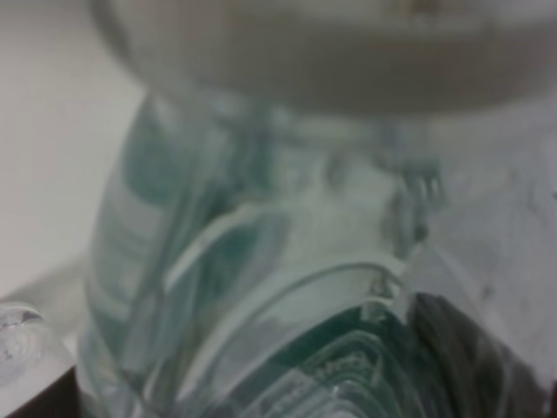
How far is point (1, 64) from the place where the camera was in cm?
19.6

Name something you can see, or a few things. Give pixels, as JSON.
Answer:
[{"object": "tilted bottle", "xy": [261, 261]}]

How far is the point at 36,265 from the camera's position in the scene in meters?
0.26

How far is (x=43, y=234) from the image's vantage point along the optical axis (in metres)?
0.26

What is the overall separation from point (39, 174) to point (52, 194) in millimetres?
15

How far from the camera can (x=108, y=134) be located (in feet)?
0.85

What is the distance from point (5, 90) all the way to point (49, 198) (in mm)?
62

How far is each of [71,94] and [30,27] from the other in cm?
3.6

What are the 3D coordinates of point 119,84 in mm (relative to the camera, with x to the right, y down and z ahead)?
(-74, -58, 247)

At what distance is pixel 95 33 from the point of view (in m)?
0.22

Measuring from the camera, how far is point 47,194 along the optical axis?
0.810ft

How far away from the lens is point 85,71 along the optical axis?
0.23m

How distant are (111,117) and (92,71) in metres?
0.03

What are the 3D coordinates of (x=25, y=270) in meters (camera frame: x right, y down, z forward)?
(-0.123, 0.029, 0.259)

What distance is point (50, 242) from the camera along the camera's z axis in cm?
26.3
